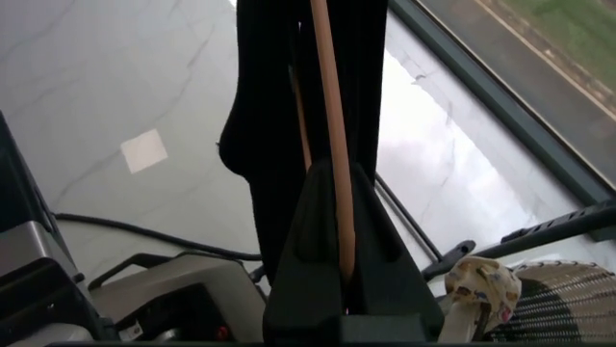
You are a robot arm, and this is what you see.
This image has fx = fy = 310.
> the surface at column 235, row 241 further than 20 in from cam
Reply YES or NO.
YES.
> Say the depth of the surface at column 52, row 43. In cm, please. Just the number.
138.8
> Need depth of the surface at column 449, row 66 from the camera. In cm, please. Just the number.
140.7
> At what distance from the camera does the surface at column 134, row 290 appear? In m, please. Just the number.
0.775
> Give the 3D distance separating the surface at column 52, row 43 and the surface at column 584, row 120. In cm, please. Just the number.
220.3
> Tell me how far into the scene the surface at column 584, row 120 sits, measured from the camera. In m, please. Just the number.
1.102
